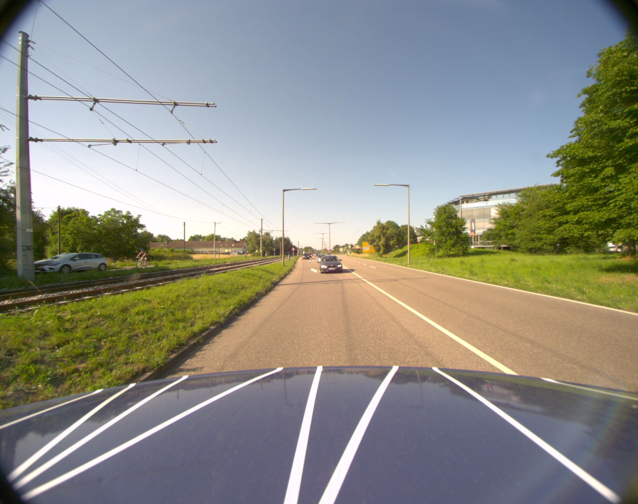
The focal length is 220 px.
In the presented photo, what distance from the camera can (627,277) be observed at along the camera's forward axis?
8.98 m

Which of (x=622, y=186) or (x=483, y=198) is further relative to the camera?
(x=483, y=198)

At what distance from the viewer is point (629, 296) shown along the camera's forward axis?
6.55 metres

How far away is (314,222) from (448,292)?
4613 cm

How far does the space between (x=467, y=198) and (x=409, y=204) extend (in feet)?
155

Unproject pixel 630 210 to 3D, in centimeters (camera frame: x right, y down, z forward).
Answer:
(1003, -141, 723)

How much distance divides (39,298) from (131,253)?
121ft

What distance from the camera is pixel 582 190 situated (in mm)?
9031

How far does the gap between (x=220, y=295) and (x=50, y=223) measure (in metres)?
18.7

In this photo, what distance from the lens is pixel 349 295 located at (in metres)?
8.72

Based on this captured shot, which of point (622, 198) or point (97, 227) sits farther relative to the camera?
point (97, 227)

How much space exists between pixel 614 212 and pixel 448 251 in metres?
32.3

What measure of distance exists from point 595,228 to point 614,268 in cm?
334

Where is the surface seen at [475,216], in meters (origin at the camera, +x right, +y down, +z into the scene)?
(39.87, -9.78, 57.67)

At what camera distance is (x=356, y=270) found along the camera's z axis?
20730mm

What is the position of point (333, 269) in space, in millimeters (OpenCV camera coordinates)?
(1073, 1240, 18469)

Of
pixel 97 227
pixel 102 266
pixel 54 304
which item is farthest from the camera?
pixel 97 227

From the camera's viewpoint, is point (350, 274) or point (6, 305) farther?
point (350, 274)

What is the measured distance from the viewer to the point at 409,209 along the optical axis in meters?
24.1

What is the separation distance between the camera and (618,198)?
792 centimetres

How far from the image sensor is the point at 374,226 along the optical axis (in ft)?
193

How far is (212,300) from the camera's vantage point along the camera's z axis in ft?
21.7

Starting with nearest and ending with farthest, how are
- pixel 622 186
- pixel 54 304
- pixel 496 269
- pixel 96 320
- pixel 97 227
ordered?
pixel 96 320, pixel 54 304, pixel 622 186, pixel 496 269, pixel 97 227
